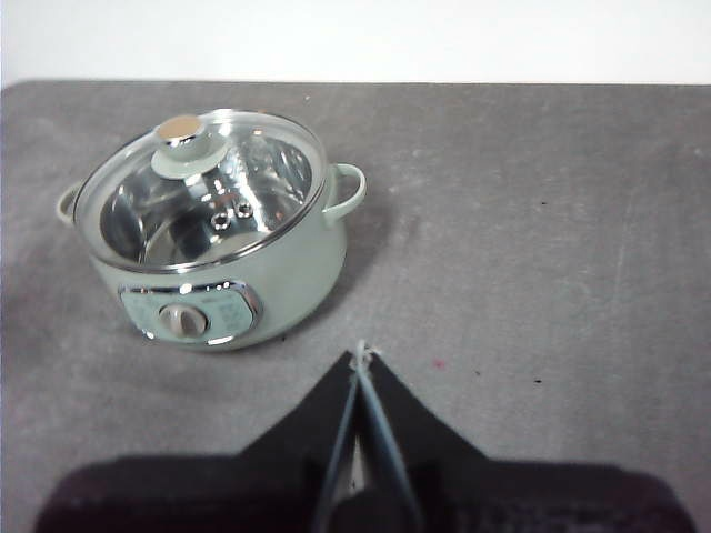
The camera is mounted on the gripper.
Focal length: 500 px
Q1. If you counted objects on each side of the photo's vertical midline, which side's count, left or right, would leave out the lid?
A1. right

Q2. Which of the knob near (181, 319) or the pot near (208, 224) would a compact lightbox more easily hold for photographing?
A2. the knob

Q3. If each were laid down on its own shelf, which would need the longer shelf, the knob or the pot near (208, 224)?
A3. the pot

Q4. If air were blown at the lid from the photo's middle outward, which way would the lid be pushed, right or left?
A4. left

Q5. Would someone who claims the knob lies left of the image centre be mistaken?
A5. no

